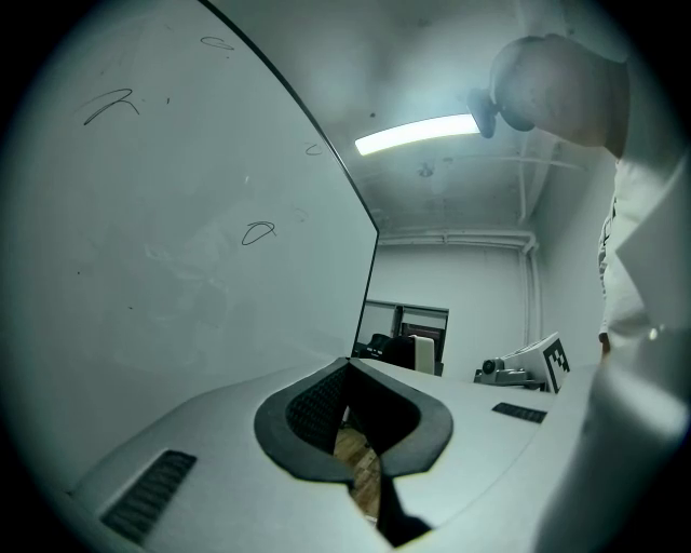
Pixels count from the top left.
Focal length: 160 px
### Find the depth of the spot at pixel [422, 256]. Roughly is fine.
258 centimeters

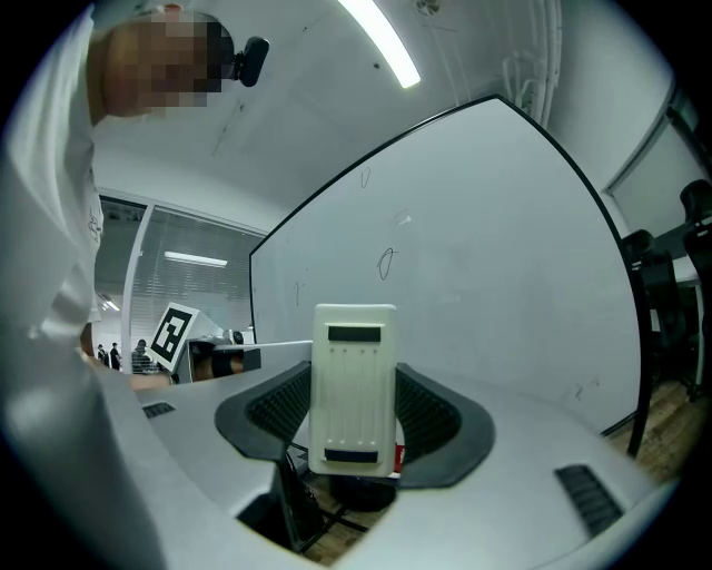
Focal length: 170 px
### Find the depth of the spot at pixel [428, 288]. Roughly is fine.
33 centimeters

